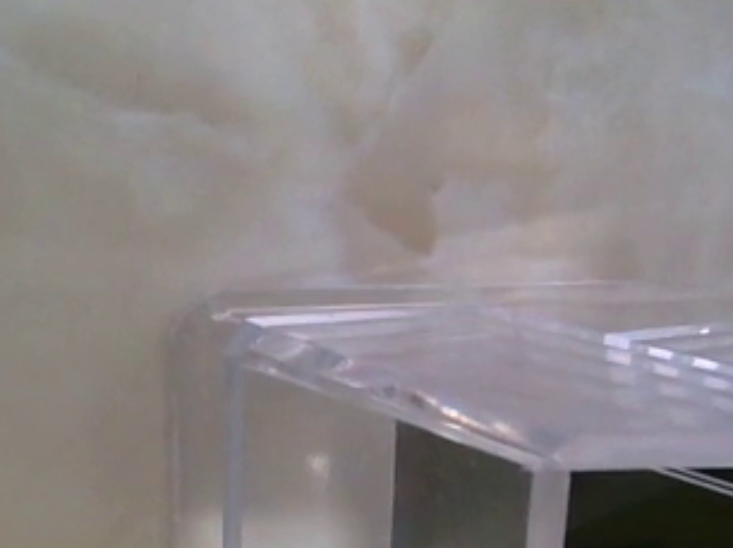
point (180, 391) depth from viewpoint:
3.9 in
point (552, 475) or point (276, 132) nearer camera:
Point (552, 475)
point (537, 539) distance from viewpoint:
2.9 in
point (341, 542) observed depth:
4.3 in
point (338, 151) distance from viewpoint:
4.1 in
